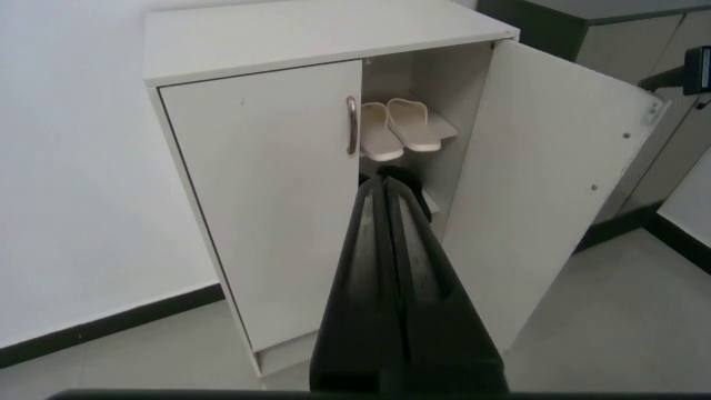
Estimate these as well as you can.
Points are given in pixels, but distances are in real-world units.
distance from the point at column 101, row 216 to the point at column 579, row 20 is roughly 1016 mm
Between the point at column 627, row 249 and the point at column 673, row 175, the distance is 307 mm.
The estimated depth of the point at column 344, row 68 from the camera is 478 mm.
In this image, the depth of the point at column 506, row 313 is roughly 817 mm.
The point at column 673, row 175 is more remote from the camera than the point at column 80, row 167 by 544 mm.
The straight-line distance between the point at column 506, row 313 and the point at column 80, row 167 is 943 mm.
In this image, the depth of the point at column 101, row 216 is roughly 796 mm.
